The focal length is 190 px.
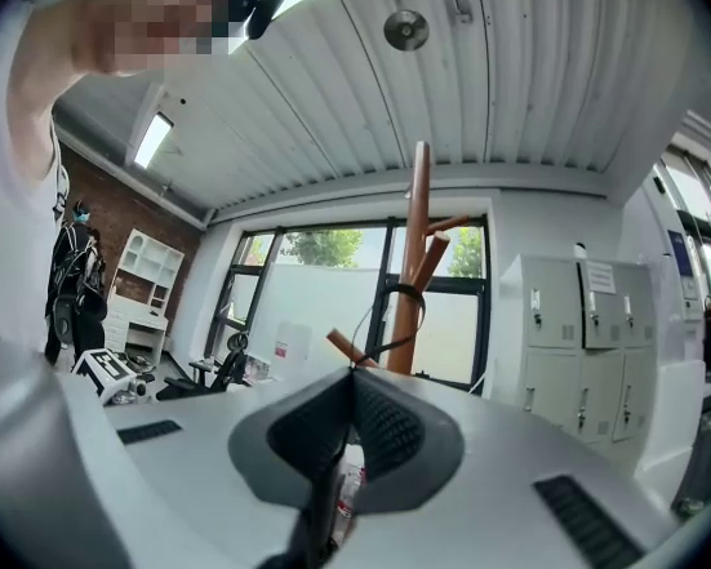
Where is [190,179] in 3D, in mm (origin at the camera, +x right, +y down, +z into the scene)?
(-2624, -1605, 2273)

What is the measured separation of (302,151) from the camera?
5.671 feet

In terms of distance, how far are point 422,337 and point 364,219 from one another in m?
1.438

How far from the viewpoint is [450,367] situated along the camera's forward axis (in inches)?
57.28

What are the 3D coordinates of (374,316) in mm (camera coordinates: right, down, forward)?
(176, 295, 1760)

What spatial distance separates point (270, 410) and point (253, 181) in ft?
9.705

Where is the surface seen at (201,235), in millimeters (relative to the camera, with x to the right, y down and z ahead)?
(-3092, -941, 3245)

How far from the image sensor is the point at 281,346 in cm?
136.8

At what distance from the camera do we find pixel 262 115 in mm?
1322

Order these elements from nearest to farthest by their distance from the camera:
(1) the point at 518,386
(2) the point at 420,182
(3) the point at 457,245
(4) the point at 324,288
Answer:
(2) the point at 420,182, (1) the point at 518,386, (3) the point at 457,245, (4) the point at 324,288

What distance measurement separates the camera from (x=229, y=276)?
2.926 meters

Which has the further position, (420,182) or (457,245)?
(457,245)

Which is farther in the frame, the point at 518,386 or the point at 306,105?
the point at 306,105

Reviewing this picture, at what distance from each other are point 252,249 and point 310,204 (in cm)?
144.9

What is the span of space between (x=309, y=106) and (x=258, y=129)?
24.53 inches

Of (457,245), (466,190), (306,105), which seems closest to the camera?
(306,105)

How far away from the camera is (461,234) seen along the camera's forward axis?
178.0cm

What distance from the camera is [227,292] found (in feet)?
9.437

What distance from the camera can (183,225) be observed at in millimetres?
2861

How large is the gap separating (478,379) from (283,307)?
212.6 cm

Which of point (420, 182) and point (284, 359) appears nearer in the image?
point (420, 182)

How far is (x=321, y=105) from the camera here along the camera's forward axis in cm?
121.4

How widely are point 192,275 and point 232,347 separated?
2565 millimetres
